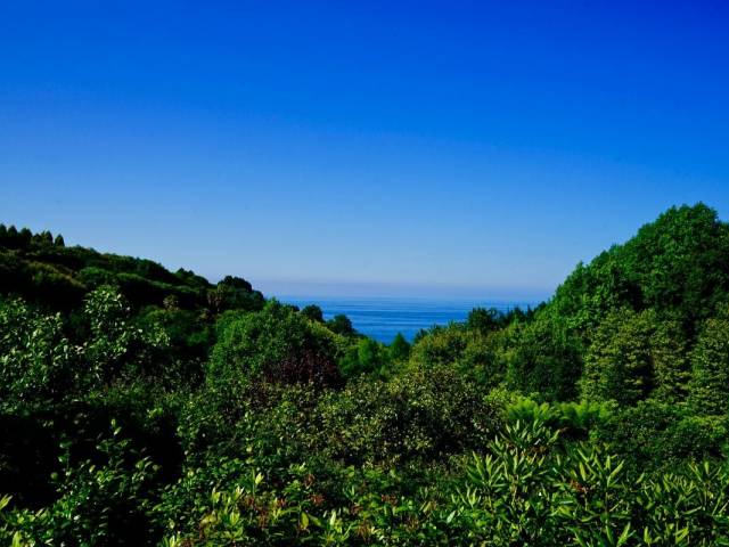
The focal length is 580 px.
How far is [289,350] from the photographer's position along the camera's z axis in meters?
15.3

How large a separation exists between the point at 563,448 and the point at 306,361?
21.9 feet

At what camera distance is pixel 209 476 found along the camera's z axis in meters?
4.42

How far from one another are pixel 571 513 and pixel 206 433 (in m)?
4.67

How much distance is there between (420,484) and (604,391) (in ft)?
29.4

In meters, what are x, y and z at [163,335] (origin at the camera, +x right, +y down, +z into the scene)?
(-3.33, 1.03, 9.55)

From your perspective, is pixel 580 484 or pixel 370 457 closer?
pixel 580 484

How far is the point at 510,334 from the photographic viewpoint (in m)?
18.4

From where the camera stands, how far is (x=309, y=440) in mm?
9290

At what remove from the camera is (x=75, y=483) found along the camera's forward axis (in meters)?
4.41

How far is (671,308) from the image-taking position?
14.7 metres

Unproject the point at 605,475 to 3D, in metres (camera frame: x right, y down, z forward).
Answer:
(1.42, 1.20, 3.45)

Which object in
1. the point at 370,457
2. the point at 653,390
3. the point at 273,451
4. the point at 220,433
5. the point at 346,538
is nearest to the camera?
the point at 346,538

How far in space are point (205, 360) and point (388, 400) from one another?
1042cm

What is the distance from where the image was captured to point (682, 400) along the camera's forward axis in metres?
13.7

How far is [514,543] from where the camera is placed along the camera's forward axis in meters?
3.13

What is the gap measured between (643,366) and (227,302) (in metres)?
22.8

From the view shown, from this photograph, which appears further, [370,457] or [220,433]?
[370,457]

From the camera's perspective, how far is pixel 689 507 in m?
3.73

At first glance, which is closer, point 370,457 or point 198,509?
point 198,509

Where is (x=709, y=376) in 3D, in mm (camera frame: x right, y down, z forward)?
(7303, 2188, 12421)

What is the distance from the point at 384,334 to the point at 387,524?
2728 inches

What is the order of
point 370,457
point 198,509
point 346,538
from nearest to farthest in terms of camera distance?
1. point 346,538
2. point 198,509
3. point 370,457
